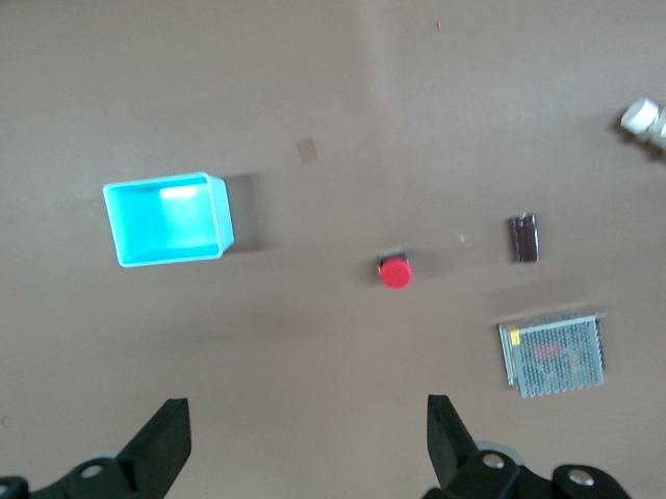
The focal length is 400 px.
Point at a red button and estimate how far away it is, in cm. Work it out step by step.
Pixel: (396, 269)
Edge pixels: (380, 272), (411, 272)
Span in pixels = 411 − 380 = 31 px
True span ≈ 3.8 cm
Depth = focal length × true span ÷ span in pixels = 400 × 3.8 ÷ 31 = 49.0 cm
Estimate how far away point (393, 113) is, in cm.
53.2
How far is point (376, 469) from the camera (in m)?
0.634
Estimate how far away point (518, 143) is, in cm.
52.5
